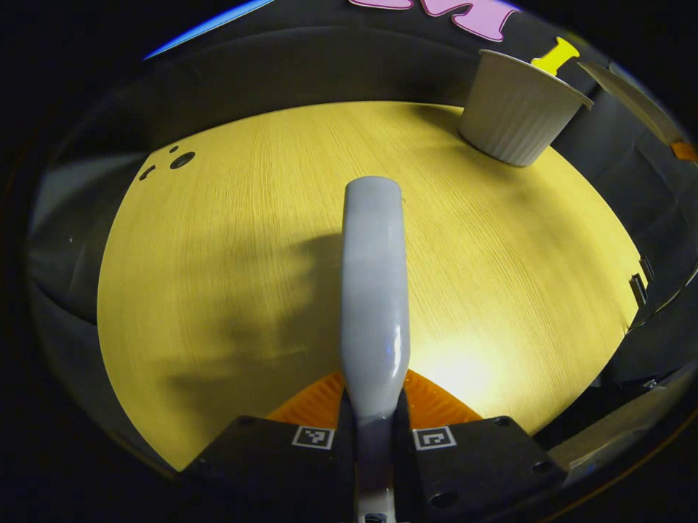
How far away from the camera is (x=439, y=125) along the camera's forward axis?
29.5 cm

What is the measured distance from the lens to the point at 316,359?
0.157 m

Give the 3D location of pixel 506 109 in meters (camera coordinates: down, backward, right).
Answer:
(-0.232, -0.186, 0.196)

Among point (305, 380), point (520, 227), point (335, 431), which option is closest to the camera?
point (335, 431)

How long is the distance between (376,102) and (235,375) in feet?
1.534

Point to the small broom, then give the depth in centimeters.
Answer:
(374,290), 10.4 centimeters

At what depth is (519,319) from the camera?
170mm

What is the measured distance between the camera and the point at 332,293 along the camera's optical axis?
178mm

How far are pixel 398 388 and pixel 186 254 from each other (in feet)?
0.731

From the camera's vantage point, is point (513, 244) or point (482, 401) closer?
point (482, 401)

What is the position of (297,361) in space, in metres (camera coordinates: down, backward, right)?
(0.084, -0.156, -0.040)

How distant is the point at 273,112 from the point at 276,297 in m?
0.338

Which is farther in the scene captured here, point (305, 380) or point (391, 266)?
point (305, 380)

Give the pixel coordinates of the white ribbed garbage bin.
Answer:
[518, 109]

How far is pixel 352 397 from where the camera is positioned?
91mm

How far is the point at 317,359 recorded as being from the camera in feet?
0.514

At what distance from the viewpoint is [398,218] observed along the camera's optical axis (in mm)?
120

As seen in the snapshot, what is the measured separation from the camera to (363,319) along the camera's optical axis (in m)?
0.099

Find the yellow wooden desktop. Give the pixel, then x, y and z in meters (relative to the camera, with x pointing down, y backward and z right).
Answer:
(223, 276), at (0.014, -0.183, -0.110)

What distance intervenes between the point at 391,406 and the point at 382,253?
0.277ft
